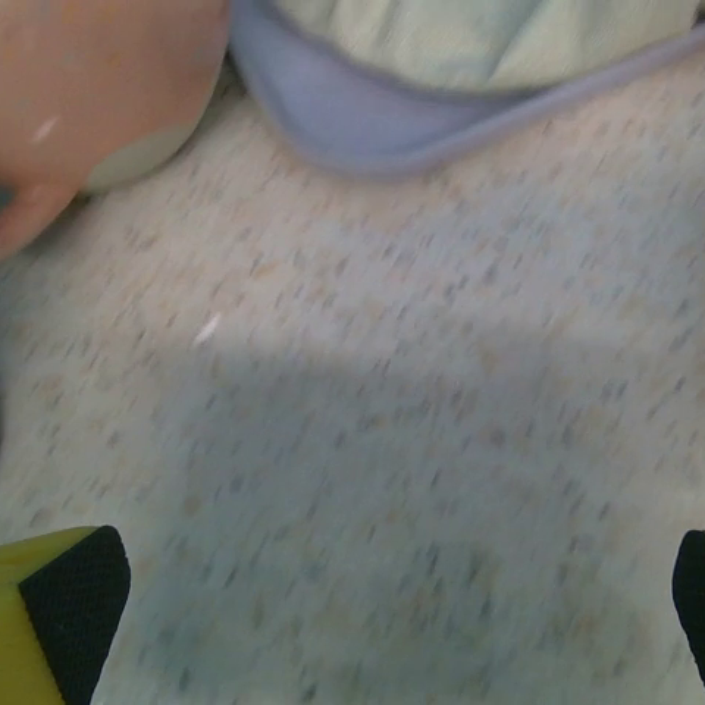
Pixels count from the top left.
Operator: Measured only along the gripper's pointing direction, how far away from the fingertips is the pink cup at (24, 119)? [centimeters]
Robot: 7.4
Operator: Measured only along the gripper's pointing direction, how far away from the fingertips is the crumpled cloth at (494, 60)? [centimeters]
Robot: 12.2
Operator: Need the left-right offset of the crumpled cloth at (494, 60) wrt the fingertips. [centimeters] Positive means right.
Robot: +2.7
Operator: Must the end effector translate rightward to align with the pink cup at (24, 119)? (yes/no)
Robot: no
